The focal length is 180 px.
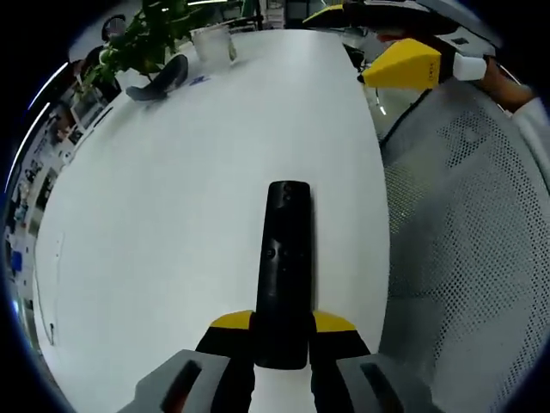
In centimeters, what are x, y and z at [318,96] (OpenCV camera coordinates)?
(5.5, -20.3, 24.5)

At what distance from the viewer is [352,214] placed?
16.2cm

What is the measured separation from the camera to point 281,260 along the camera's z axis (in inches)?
4.57

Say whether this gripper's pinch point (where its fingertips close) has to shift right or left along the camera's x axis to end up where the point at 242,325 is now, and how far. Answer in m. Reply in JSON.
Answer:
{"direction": "left", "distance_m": 0.020}

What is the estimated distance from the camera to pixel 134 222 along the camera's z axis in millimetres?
169

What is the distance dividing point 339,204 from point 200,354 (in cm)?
15.9

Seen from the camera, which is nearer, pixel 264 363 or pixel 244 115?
pixel 264 363

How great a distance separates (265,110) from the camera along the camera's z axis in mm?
230

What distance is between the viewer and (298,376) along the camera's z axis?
4.29 inches

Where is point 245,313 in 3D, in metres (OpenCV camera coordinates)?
(-0.023, 0.054, 0.095)

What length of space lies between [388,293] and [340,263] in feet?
0.17

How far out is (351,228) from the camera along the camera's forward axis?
157 mm

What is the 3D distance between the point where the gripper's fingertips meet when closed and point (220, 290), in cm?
5.6

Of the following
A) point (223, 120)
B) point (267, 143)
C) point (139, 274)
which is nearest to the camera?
point (139, 274)

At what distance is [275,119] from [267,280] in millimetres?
207

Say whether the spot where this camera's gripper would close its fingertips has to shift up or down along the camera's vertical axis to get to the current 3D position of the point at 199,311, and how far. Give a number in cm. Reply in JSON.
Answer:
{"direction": "down", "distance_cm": 3.0}

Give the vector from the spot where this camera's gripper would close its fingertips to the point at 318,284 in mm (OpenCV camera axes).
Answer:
(30, 1, 16)

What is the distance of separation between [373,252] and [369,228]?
0.075 ft

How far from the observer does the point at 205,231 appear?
0.16 metres

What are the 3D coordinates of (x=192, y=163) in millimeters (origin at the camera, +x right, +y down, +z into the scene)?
(-114, -70, 196)

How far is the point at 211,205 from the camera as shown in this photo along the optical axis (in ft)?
0.57

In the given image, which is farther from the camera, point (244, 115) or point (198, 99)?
point (198, 99)

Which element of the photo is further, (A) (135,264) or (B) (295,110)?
(B) (295,110)

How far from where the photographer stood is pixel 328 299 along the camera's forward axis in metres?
0.13

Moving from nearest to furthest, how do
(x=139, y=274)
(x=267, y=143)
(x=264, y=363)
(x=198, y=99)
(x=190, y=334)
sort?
(x=264, y=363), (x=190, y=334), (x=139, y=274), (x=267, y=143), (x=198, y=99)

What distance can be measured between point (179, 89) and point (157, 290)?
0.44 meters

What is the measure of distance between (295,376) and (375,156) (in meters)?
0.24
